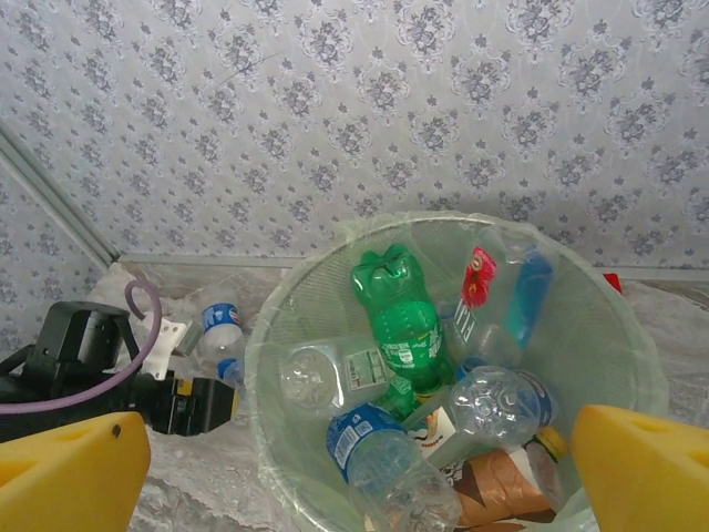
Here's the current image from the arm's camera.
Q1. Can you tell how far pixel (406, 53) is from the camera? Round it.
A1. Approx. 20 inches

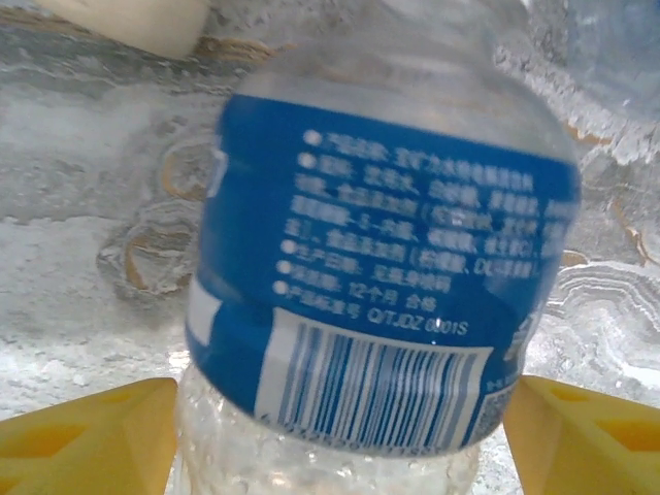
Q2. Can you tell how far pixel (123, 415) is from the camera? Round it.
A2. Approx. 3 inches

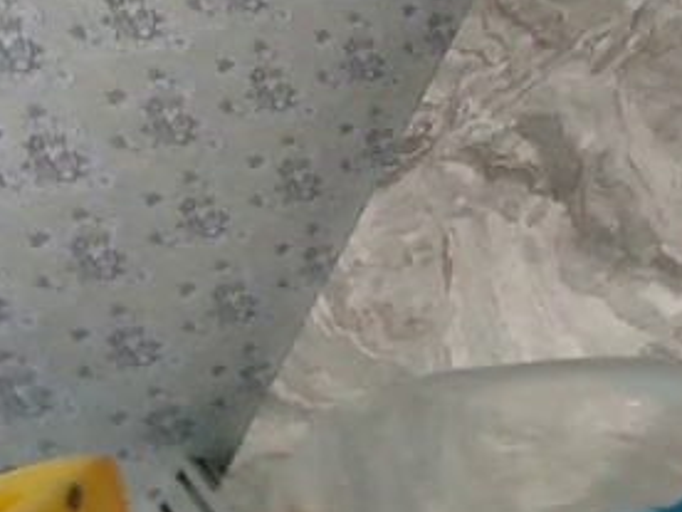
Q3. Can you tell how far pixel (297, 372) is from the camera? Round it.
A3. Approx. 32 inches

